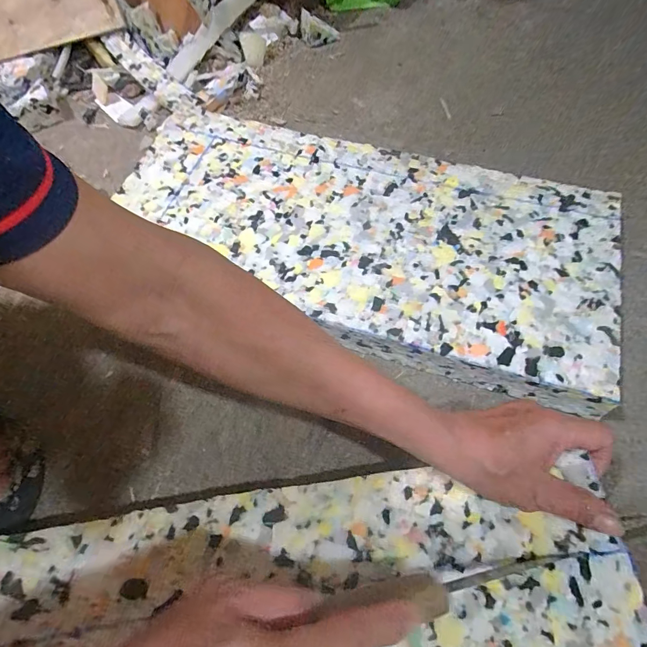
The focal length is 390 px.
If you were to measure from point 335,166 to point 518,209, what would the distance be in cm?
22.9

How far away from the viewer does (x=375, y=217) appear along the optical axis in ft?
1.508

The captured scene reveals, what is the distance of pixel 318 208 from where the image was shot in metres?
0.470

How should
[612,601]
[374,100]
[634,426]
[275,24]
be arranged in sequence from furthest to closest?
1. [275,24]
2. [374,100]
3. [634,426]
4. [612,601]

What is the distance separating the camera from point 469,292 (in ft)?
1.336

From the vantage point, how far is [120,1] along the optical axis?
0.650m

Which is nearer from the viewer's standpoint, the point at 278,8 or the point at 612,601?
the point at 612,601

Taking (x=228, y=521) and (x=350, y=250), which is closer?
(x=228, y=521)

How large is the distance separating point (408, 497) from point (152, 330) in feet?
0.754

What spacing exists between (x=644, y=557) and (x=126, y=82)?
909mm

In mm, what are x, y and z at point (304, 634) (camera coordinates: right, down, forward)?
(-9, 152, 191)

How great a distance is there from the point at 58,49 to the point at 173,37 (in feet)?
0.603

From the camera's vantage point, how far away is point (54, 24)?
24.20 inches

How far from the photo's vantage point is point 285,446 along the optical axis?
382 mm

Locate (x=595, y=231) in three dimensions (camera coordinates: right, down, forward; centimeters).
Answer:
(30.7, -10.3, 44.1)

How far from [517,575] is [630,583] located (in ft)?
0.242

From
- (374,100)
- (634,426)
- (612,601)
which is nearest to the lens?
(612,601)

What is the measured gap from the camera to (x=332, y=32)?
719mm

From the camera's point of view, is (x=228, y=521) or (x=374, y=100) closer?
(x=228, y=521)

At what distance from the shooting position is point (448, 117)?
0.610m

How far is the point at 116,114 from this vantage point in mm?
634

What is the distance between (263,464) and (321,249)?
235 mm

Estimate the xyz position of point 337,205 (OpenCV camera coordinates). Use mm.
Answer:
(17, -142, 470)
